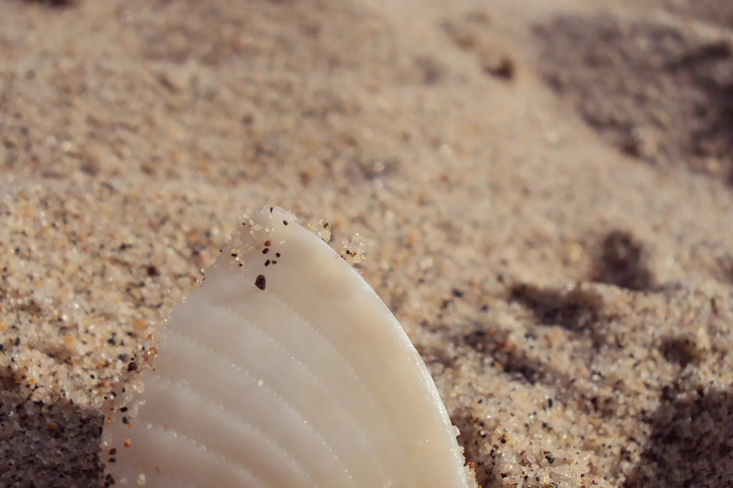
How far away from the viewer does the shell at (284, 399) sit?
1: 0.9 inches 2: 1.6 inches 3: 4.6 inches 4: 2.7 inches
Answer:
4
